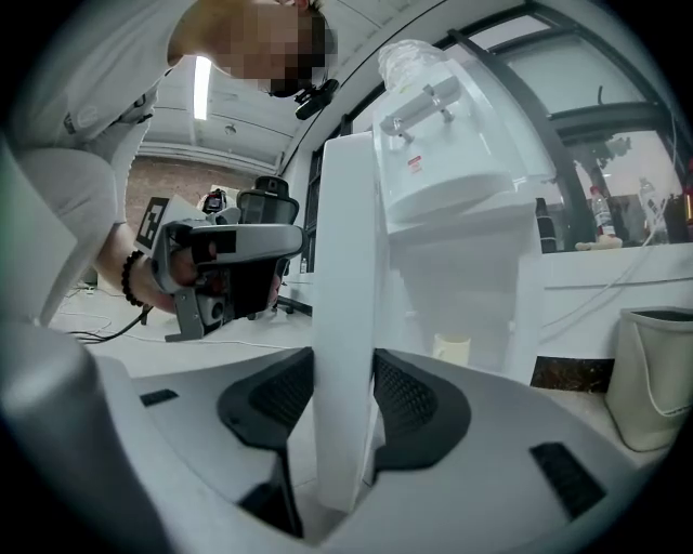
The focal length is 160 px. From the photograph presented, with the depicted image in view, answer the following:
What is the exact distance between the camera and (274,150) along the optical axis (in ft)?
9.198

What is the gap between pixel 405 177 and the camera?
0.340m

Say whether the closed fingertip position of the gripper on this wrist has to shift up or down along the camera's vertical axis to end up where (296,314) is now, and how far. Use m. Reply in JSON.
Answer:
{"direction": "down", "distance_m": 0.359}

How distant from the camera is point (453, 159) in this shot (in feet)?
0.810

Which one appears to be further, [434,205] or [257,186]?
[257,186]

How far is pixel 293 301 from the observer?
5.221 ft

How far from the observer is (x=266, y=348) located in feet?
2.030

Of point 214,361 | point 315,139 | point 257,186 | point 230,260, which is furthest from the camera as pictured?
point 315,139

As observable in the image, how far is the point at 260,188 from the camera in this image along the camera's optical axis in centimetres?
117.3

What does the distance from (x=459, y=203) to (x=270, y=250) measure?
10.41 inches

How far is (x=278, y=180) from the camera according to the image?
1.212 meters

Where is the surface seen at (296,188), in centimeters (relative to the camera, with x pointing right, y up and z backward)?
(-77.0, 127.3, -238.8)

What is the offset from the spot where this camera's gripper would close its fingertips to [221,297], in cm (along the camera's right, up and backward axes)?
(-12.2, 2.4, -3.9)

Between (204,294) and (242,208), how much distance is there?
51.32 inches

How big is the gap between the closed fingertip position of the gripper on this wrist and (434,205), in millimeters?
258

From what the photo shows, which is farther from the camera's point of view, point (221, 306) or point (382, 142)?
point (382, 142)

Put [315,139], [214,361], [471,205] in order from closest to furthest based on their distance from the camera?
1. [471,205]
2. [214,361]
3. [315,139]

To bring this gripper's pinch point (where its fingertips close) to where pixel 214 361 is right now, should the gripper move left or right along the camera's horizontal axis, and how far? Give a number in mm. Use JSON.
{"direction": "left", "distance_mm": 441}

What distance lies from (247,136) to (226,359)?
366.2 centimetres

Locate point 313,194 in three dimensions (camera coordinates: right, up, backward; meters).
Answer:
(-0.497, 1.190, -2.445)

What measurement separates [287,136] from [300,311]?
3.105 m

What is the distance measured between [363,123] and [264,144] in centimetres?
217.1

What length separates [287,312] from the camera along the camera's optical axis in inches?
56.74

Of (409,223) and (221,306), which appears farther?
(409,223)

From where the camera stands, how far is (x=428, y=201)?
243mm

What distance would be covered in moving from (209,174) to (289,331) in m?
3.637

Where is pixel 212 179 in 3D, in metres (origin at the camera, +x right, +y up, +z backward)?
(-2.644, 1.804, -2.496)
